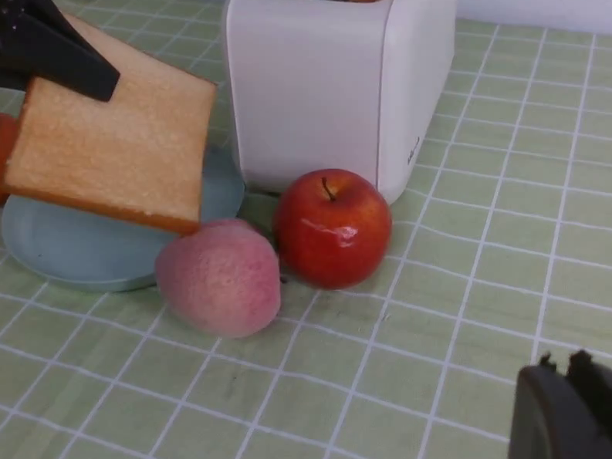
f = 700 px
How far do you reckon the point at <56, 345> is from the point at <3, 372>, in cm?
Approx. 3.7 cm
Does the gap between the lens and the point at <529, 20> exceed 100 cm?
No
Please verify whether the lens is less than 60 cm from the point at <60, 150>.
Yes
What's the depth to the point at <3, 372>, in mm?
Approx. 454 mm
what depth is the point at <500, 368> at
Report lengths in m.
Approx. 0.428 m
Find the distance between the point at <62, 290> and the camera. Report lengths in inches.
Approx. 19.9 in
